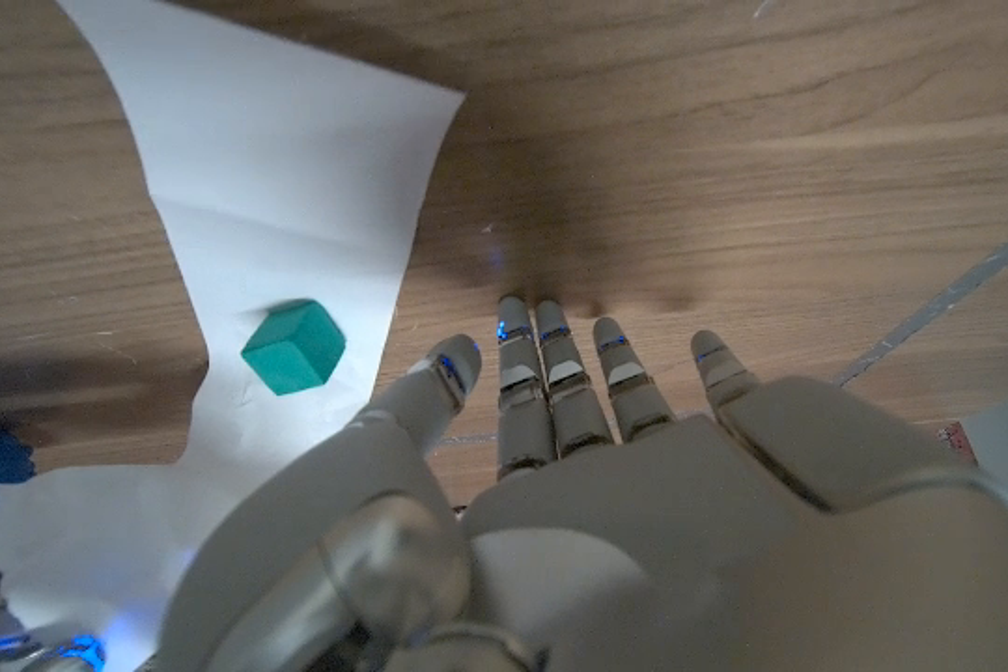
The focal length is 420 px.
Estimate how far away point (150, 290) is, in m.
0.159
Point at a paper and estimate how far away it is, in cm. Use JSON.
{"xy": [284, 178], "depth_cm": 12.7}
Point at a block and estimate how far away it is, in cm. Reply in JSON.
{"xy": [294, 350], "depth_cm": 15.9}
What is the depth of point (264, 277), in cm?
15.8
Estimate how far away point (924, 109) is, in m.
0.135
